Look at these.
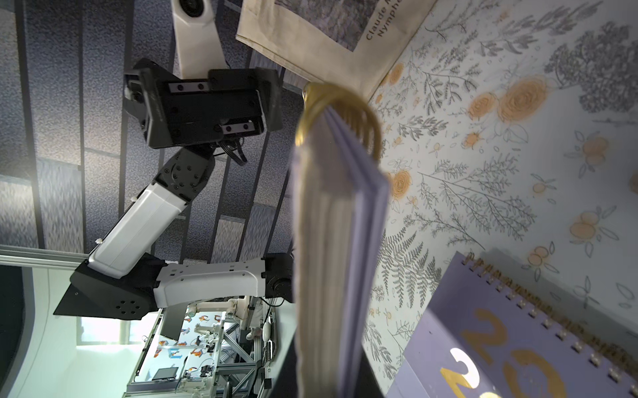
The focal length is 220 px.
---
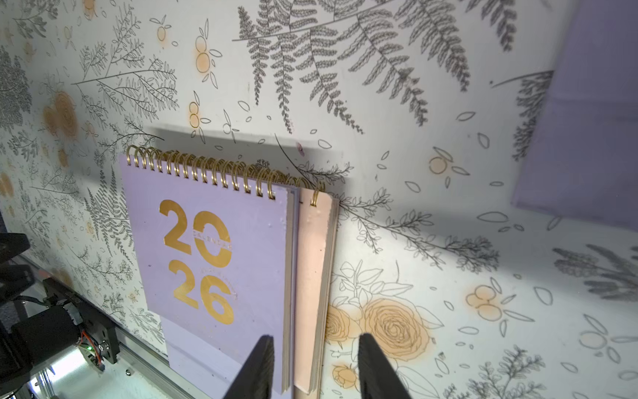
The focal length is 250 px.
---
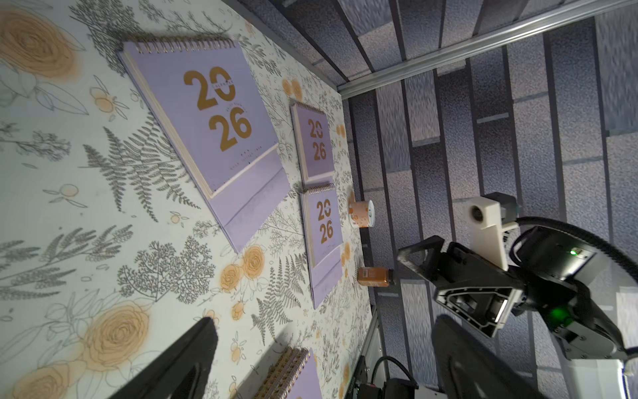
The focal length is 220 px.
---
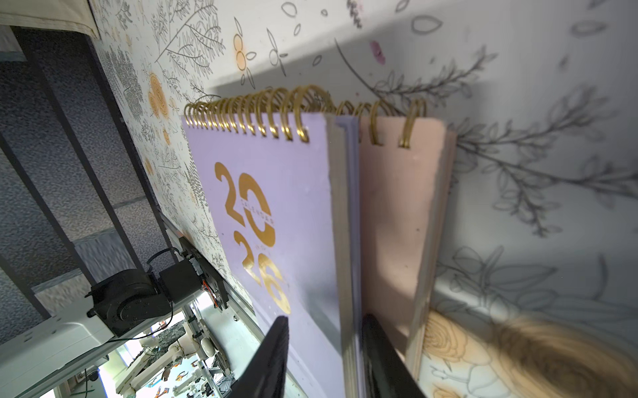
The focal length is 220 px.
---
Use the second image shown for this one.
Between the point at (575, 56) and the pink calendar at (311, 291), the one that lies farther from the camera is the pink calendar at (311, 291).
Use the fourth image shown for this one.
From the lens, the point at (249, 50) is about 12 centimetres away.
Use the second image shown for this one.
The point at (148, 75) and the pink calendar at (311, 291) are 19 centimetres apart.
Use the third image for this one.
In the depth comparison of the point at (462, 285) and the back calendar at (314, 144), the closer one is the point at (462, 285).
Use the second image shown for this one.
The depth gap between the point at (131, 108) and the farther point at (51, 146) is 9 centimetres.
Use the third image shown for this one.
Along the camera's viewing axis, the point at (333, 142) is 62 centimetres out.
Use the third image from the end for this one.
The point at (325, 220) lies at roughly 13 centimetres from the camera.
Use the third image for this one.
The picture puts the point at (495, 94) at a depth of 61 centimetres.
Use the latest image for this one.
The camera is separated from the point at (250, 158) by 9 centimetres.
